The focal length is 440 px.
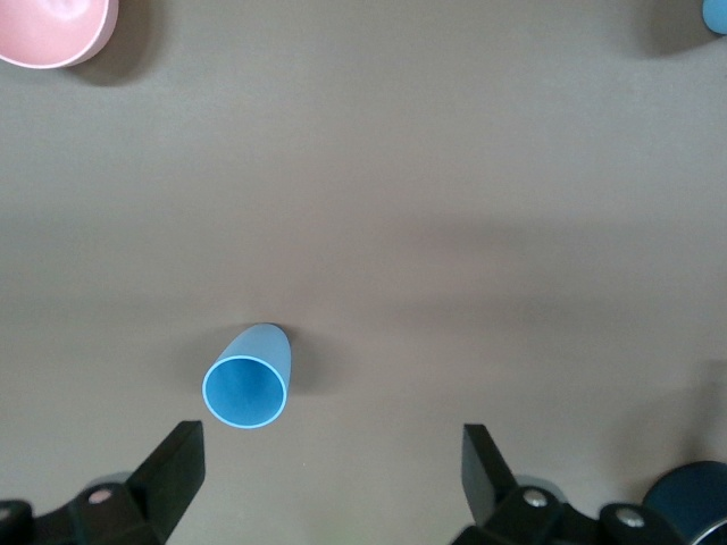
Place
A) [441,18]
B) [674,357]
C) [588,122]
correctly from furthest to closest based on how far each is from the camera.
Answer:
1. [674,357]
2. [588,122]
3. [441,18]

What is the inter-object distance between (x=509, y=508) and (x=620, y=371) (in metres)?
0.518

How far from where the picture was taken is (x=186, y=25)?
41.2 centimetres

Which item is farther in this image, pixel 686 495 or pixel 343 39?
pixel 686 495

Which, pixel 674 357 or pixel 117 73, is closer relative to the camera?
pixel 117 73

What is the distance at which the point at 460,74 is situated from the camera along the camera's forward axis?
43.1cm

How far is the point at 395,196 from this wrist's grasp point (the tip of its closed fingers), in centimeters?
33.5

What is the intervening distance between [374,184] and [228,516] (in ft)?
1.569

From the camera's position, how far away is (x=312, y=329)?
1.666 ft

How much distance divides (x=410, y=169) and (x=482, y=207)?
0.087 metres

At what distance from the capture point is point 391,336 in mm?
513

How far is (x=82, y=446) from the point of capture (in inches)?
21.56

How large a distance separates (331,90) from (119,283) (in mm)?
311

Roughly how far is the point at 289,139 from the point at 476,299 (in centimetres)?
26.8

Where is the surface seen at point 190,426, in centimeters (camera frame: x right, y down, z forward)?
(-5.7, 5.0, 14.2)

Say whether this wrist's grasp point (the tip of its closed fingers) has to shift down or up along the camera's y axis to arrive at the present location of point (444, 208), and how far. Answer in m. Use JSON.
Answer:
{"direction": "up", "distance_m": 0.130}

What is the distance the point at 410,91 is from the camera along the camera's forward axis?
17.10 inches

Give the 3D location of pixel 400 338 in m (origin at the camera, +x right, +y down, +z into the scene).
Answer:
(0.040, 0.075, 0.513)

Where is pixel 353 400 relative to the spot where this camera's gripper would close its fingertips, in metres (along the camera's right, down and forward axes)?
(-0.004, 0.094, 0.373)

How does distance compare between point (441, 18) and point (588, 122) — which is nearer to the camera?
point (441, 18)

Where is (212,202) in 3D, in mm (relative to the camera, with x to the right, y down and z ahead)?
(-161, -75, 462)

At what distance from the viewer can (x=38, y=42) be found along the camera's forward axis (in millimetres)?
394

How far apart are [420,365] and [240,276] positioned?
0.233 metres

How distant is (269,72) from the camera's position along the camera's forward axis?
426 mm

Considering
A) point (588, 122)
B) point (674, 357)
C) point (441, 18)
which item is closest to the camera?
point (441, 18)

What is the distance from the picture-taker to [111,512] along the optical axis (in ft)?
0.327

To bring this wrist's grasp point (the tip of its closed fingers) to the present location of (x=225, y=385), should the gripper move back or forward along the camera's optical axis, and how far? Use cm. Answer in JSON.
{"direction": "forward", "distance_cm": 28.4}
